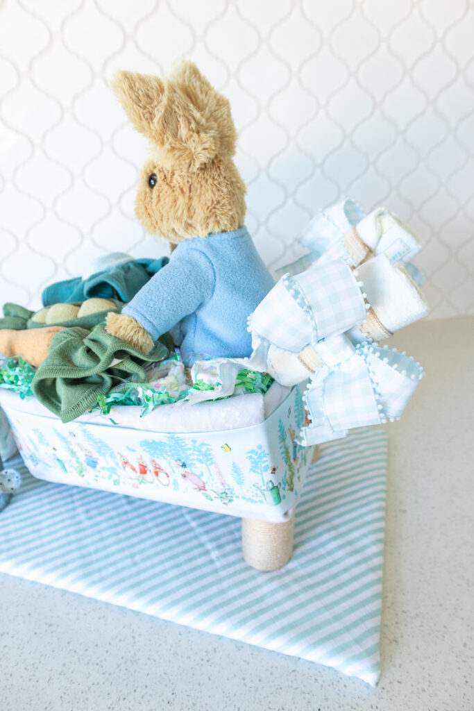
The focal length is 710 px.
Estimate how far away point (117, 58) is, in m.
0.813
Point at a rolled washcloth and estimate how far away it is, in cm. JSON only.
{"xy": [391, 293], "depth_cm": 52.8}
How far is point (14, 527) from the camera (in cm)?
73.3
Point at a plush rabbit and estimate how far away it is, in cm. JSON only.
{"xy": [191, 219], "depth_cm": 61.2}
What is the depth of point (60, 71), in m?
0.807
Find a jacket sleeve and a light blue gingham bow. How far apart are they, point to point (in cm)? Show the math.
Jacket sleeve: at (173, 292), depth ≈ 60.8 cm
Light blue gingham bow: at (343, 360), depth ≈ 55.5 cm
Gap in the image plane ≈ 14.9 cm
Depth gap = 60.8 - 55.5 = 5.3 cm
Straight-line distance = sqrt(gap in the image plane^2 + depth gap^2) = sqrt(14.9^2 + 5.3^2) = 15.8 cm
